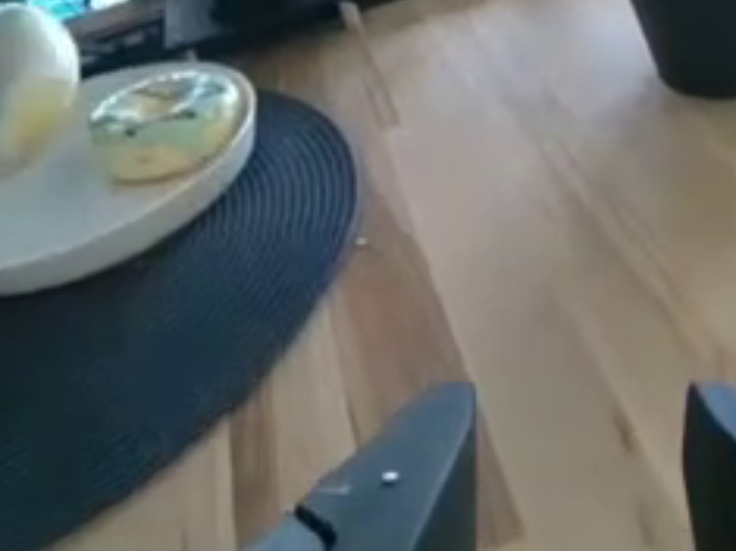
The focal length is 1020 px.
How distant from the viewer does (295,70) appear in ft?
2.03

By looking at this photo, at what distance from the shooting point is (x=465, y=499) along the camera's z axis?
9.1 centimetres

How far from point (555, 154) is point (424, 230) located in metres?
0.07

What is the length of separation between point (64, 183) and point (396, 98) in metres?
0.18

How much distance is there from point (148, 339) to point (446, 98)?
20.5 centimetres

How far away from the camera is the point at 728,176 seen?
40.8 cm

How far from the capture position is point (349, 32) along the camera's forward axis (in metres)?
0.64

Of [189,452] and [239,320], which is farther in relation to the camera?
[239,320]

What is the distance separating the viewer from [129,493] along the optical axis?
0.37 meters

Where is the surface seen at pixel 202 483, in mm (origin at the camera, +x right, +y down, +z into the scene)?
(-55, 71, 360)

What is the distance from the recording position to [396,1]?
66.2cm

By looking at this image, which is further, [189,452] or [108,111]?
[108,111]

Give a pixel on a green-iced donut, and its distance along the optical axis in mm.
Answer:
(173, 120), 524 mm

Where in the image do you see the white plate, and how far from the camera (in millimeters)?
(45, 242), 518 millimeters

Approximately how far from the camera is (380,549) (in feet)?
0.23

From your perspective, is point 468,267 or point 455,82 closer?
point 468,267

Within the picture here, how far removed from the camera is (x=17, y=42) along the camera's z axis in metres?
0.46

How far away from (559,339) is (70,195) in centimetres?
29.4

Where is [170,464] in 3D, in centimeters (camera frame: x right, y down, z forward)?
(-6.8, 6.7, 37.2)
